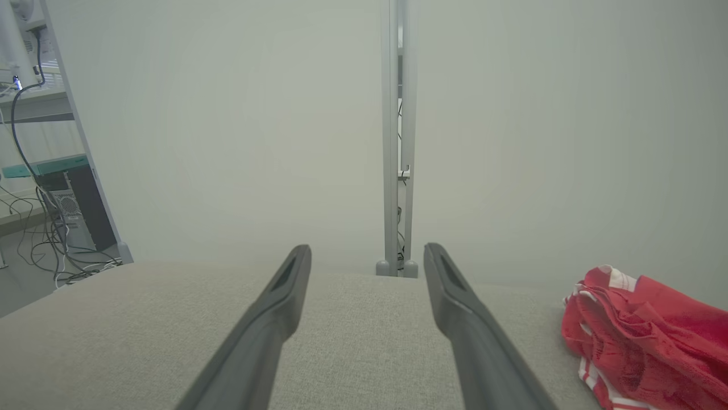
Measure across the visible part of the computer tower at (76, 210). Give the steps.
Real size ≈ 37.9 cm
Opposite edges: (62, 170), (90, 249)
Size in the image = sqrt((90 - 62)^2 + (249 - 170)^2) = 84 px
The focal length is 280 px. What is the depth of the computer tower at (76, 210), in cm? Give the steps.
Distance = focal length * real size / size in the image = 280 * 37.9 / 84 = 126.3 cm
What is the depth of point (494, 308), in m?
0.365
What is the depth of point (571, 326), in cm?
29.3
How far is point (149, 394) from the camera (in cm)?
25.1
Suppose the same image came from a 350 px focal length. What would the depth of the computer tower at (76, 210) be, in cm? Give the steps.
Distance = focal length * real size / size in the image = 350 * 37.9 / 84 = 157.9 cm
